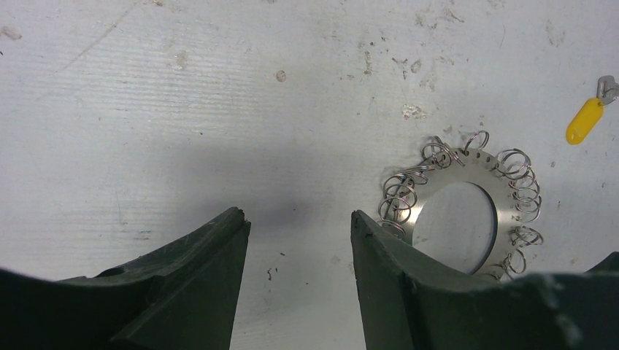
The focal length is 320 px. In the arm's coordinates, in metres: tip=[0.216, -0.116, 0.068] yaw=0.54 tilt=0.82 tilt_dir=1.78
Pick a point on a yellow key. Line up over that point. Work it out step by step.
Yellow key: pixel (586, 120)
Spot straight below the gripper: (270, 194)
Offset right in the picture ≈ 0.293 m
Offset up in the picture ≈ 0.054 m
Picture right, in the arm's axes = (cos(yaw), sin(yaw)) = (cos(0.54), sin(0.54)) = (0.858, 0.514)
Picture up, in the arm's axes = (-sin(yaw), cos(yaw)) = (-0.514, 0.858)
Move = offset right × picture right + offset up × picture up = 0.293 × (0.858, 0.514) + 0.054 × (-0.514, 0.858) = (0.224, 0.197) m
Goal = tip + move = (0.216, -0.116) + (0.224, 0.197) = (0.440, 0.081) m
Length of the move = √(0.224² + 0.197²) = 0.298 m
Lined up to begin with (within 0.02 m)? 0.298 ≥ 0.02, so no
